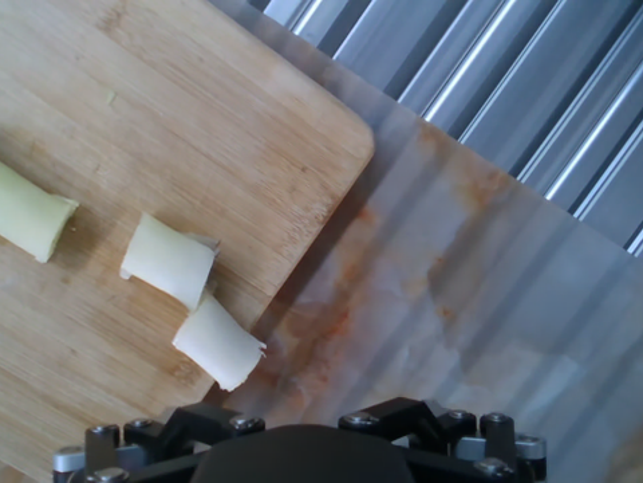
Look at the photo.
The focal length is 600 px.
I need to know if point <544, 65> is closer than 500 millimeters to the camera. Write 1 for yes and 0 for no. 1
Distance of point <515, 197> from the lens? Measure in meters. 0.328 meters
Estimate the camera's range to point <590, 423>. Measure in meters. 0.354 meters
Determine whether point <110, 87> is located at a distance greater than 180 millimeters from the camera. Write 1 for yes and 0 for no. 1
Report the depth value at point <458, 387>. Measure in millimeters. 340 millimeters
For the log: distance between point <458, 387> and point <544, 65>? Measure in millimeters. 180 millimeters
